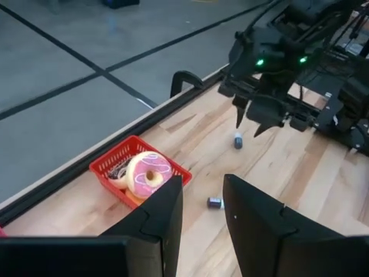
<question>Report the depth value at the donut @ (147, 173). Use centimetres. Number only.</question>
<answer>42.3</answer>
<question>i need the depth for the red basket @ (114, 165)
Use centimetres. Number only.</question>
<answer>47.9</answer>
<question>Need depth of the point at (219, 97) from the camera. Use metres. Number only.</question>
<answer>0.740</answer>
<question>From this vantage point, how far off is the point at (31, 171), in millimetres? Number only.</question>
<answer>1439</answer>
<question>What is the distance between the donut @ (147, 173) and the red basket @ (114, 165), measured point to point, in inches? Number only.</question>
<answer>3.6</answer>
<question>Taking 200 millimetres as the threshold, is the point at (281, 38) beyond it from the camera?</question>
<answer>Yes</answer>
